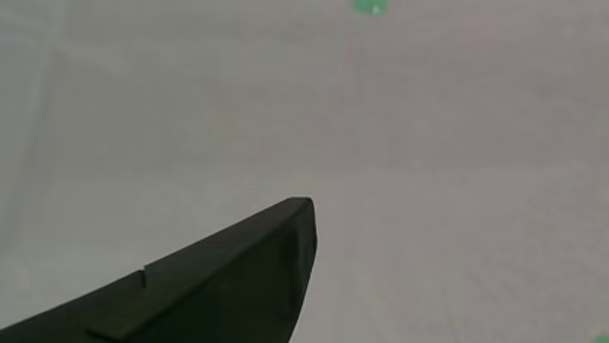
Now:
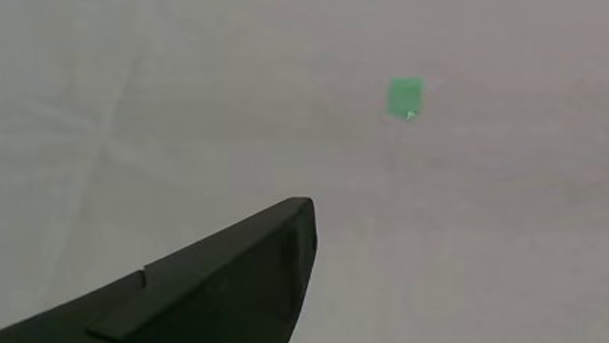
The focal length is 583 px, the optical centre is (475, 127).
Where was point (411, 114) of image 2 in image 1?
[376, 10]
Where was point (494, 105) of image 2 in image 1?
[462, 0]
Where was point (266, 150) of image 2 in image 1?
[226, 48]
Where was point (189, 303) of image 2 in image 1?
on the gripper
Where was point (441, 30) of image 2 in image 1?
out of view
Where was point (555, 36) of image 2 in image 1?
out of view
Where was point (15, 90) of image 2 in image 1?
out of view
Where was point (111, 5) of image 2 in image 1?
out of view
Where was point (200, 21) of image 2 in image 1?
out of view
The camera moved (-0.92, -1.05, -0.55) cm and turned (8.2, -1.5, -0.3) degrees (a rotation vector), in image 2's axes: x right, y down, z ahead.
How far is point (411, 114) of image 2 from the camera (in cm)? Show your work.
Match in image 1: (376, 10)
Lens distortion: small
Without the rotation = (376, 10) rotated by (-8.2, 1.5, 0.3) degrees = (394, 95)
Parallax in y = 95 − 114 = -19 px
Pixels from centre = 95 − 127 = -32 px
Depth = (focal length × move down − pixels from centre × move ahead) ÷ parallax = (583 × (-1.05) − (-32) × (-0.55)) ÷ (-19) = (-612.15 − 17.6) ÷ (-19) = -629.75 ÷ (-19) = 33.1 cm
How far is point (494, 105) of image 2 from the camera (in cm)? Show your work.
Match in image 1: (462, 0)
Lens distortion: small
Without the rotation = (462, 0) rotated by (-8.2, 1.5, 0.3) degrees = (478, 85)
Parallax in y = 85 − 105 = -20 px
Pixels from centre = 85 − 127 = -42 px
Depth = (focal length × move down − pixels from centre × move ahead) ÷ parallax = (583 × (-1.05) − (-42) × (-0.55)) ÷ (-20) = (-612.15 − 23.1) ÷ (-20) = -635.25 ÷ (-20) = 31.8 cm
